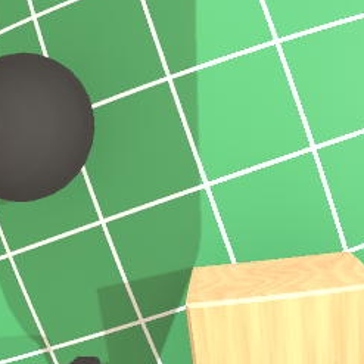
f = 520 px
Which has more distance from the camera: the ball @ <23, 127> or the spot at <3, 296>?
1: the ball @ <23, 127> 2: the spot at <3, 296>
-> 2: the spot at <3, 296>
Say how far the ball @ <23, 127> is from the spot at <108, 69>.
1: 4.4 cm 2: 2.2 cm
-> 1: 4.4 cm
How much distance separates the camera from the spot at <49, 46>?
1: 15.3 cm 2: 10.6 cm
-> 1: 15.3 cm
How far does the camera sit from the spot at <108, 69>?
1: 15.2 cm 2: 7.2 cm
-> 1: 15.2 cm
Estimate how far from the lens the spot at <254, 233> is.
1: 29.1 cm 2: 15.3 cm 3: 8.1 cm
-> 2: 15.3 cm
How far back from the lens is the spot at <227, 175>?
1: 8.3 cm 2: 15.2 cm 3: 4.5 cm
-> 2: 15.2 cm
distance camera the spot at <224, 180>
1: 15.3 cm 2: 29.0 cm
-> 1: 15.3 cm
